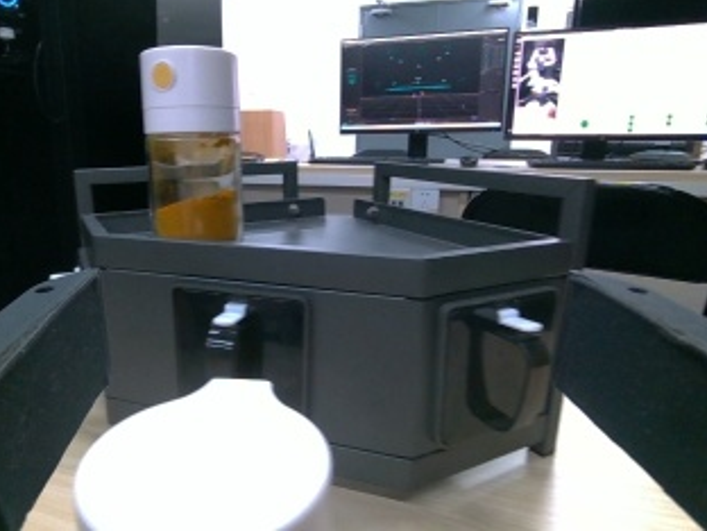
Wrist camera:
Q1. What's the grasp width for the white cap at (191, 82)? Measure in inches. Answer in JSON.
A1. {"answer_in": 1.9}

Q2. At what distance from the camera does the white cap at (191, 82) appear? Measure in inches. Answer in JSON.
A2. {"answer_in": 9.4}

